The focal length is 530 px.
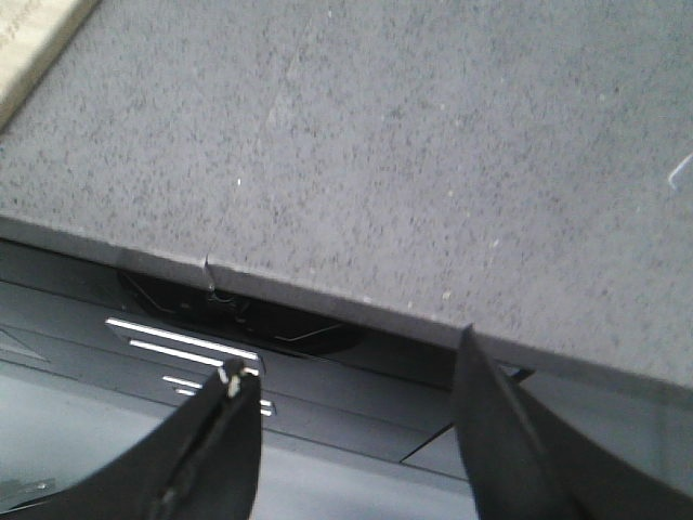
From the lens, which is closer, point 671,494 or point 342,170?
point 671,494

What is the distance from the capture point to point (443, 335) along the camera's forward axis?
312mm

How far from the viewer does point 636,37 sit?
1.377 feet

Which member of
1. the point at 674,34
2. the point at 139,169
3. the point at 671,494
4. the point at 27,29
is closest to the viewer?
the point at 671,494

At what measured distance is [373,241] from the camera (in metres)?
0.322

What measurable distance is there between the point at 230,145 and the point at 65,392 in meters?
0.920

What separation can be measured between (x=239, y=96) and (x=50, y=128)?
0.123 meters

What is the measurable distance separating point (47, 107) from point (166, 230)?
0.417ft

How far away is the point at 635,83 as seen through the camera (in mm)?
395

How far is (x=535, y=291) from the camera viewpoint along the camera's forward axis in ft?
1.025

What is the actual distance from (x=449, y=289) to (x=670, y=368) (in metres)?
0.126

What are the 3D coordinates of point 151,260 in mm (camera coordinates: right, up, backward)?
(-114, -8, -319)

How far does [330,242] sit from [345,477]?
789 millimetres

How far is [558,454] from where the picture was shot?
74mm

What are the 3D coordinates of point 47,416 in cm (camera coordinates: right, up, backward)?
(-57.1, -32.6, -103.8)

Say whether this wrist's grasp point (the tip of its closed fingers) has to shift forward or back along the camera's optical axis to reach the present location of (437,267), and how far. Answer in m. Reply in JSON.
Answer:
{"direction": "forward", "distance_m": 0.200}

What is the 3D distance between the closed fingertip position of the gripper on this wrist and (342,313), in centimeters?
20.5

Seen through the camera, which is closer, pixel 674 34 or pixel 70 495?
pixel 70 495

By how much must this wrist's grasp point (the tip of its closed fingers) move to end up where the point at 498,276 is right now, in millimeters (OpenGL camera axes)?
(89, 15, -199)

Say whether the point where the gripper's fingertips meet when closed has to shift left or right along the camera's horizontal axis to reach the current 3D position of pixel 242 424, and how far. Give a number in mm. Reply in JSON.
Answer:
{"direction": "left", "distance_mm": 22}

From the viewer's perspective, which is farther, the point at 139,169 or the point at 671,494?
the point at 139,169

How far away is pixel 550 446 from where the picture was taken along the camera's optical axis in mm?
76

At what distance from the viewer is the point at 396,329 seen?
32.3 cm

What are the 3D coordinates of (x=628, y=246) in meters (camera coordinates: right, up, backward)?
(0.175, 0.001, -0.330)

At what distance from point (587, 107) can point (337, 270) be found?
22.1cm

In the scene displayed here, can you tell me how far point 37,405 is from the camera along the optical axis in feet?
3.430

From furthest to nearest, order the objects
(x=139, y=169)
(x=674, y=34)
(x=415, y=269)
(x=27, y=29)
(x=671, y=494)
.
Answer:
(x=674, y=34) → (x=27, y=29) → (x=139, y=169) → (x=415, y=269) → (x=671, y=494)
